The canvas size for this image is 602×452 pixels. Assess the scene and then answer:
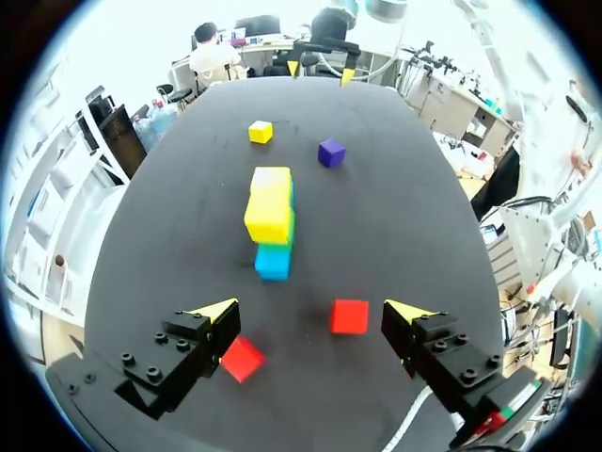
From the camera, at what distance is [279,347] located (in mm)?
173

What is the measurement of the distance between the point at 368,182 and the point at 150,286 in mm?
348

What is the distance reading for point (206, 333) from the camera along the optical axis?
0.07 meters

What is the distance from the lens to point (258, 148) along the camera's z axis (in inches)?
12.61

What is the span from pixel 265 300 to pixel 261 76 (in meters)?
2.90

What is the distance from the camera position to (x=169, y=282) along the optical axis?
19.5cm

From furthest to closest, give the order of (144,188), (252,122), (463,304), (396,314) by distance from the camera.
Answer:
1. (252,122)
2. (144,188)
3. (463,304)
4. (396,314)

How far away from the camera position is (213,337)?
69 millimetres

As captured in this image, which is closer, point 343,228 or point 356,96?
point 343,228

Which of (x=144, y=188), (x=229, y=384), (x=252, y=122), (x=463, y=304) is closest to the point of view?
(x=229, y=384)

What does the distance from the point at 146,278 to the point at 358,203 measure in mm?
314

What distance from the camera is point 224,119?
1.239ft

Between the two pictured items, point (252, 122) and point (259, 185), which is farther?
point (252, 122)

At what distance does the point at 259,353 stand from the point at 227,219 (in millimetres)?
168

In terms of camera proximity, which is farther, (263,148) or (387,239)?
(263,148)

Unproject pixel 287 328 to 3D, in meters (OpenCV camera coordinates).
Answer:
(-0.023, 0.100, 0.185)

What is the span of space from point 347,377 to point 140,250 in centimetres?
31.4

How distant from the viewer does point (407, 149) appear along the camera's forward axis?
35.2 centimetres

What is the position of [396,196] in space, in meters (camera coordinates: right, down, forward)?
(0.133, -0.053, 0.282)

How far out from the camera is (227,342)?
0.270ft

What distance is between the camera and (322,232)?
0.24 metres

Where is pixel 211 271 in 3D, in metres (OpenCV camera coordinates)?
(-0.116, 0.048, 0.209)

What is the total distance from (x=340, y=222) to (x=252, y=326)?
162 millimetres
